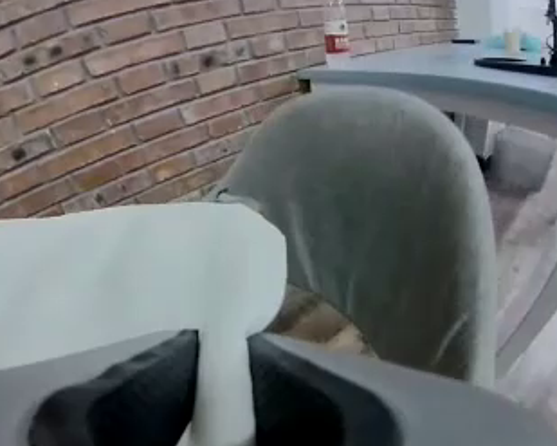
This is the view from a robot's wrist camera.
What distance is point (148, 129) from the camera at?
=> 58.3 cm.
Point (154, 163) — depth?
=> 62.6 cm.
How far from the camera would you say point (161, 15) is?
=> 48.4 cm.
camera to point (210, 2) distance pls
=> 53.5 cm.
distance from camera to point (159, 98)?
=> 56.7 cm.
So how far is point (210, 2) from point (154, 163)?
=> 43.4 cm.
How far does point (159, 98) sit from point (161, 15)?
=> 20.0 cm.
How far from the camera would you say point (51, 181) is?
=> 48.7 cm.
